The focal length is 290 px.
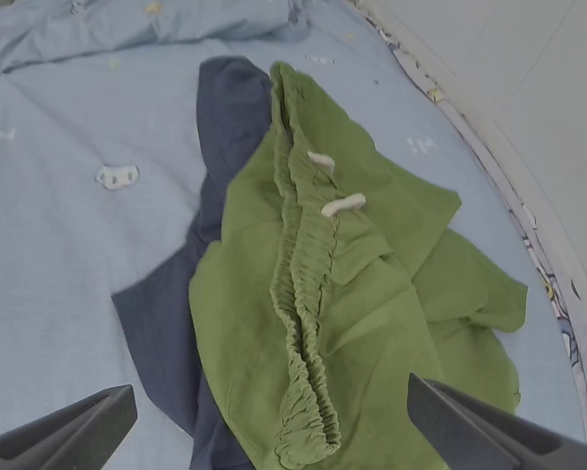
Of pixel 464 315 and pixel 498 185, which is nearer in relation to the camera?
pixel 464 315

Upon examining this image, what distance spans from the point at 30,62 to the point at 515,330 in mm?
850

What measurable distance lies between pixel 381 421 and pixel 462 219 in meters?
0.286

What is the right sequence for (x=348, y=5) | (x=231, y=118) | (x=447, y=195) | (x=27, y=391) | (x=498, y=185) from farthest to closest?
(x=348, y=5)
(x=498, y=185)
(x=231, y=118)
(x=447, y=195)
(x=27, y=391)

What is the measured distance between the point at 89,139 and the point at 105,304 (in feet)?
0.726

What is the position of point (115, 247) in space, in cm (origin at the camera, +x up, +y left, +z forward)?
(-1.1, 16.5, 24.4)

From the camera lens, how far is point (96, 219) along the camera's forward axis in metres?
0.254

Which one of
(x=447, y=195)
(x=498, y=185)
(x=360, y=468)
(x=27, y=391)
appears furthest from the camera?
(x=498, y=185)

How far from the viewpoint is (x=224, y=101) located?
1.109 ft

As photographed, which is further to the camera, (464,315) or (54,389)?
(464,315)

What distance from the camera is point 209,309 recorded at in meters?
0.184

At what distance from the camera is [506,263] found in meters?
0.325

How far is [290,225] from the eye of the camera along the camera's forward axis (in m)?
0.198

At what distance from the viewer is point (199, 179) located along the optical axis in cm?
30.3

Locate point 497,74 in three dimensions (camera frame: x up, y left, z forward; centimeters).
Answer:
(26.5, -34.4, 40.3)

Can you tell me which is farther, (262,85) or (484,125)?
(484,125)

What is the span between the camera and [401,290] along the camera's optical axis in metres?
0.188

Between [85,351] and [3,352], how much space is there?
8.3cm

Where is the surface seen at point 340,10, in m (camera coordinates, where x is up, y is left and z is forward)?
(0.605, -0.139, 0.682)

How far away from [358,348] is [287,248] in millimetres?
77

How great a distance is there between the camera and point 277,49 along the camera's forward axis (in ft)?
1.622

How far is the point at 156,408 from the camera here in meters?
0.184

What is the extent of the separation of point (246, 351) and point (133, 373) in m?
0.100
